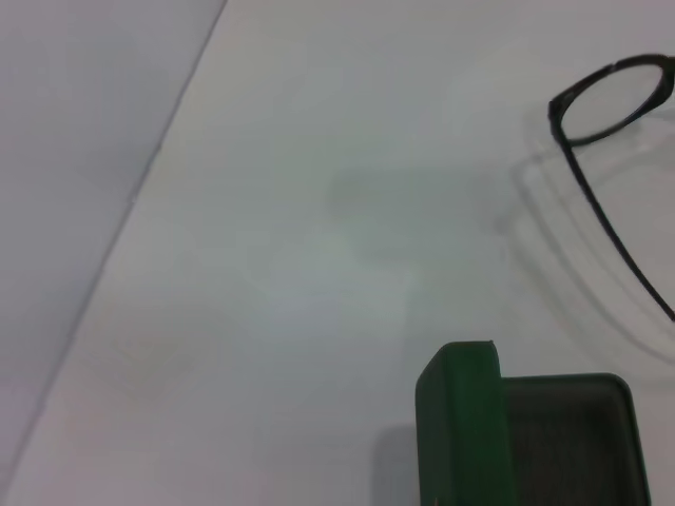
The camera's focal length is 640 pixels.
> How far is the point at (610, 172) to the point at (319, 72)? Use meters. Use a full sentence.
The distance of the point at (610, 172) from the point at (319, 72) is about 0.190 metres.
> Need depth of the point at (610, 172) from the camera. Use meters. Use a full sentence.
The picture puts the point at (610, 172) at a depth of 0.340 metres.
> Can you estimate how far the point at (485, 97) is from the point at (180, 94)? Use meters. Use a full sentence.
Between the point at (180, 94) and the point at (485, 97), the distance is 0.200 metres.
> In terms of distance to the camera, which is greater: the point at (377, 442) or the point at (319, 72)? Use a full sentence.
Given the point at (377, 442) and the point at (319, 72), the farther one from the lens is the point at (319, 72).
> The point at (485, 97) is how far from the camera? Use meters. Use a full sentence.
From the viewpoint of this photo, the point at (485, 97) is 0.380 metres away.
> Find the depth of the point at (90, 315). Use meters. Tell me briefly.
The depth of the point at (90, 315) is 0.381 metres.
